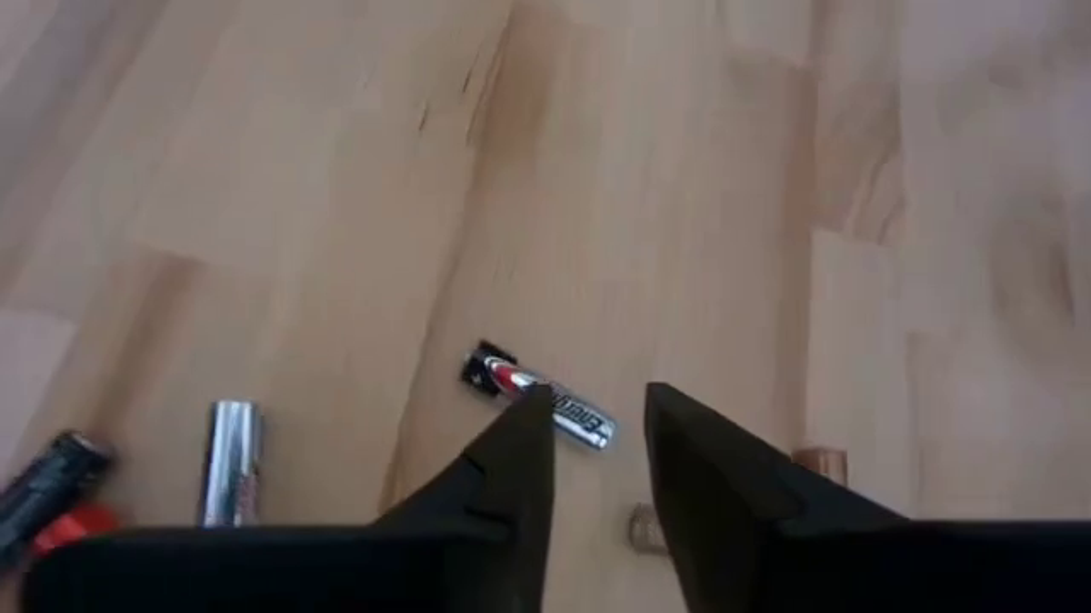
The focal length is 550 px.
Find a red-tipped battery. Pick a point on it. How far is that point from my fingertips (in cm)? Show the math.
Where the fingertips would meet: pixel (600, 408), depth ≈ 11.0 cm
Red-tipped battery: pixel (495, 373), depth ≈ 16.7 cm
Forward = object depth − fingertip depth = 16.7 − 11.0 = 5.7 cm
Right of the fingertips ≈ -2.6 cm
Down from the fingertips ≈ 0.0 cm
Total distance = √(forward² + right² + down²) = √(5.7² + (-2.6)² + 0.0²) = 6.3 cm
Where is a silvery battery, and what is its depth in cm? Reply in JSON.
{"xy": [229, 494], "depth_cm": 13.9}
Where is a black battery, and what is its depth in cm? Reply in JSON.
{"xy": [40, 496], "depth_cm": 13.0}
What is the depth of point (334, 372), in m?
0.165
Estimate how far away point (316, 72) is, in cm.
19.1
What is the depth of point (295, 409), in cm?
15.9
